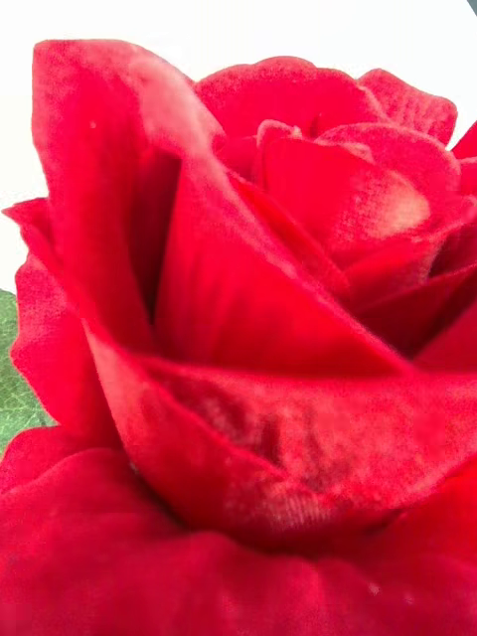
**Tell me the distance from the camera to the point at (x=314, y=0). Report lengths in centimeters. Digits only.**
24.1

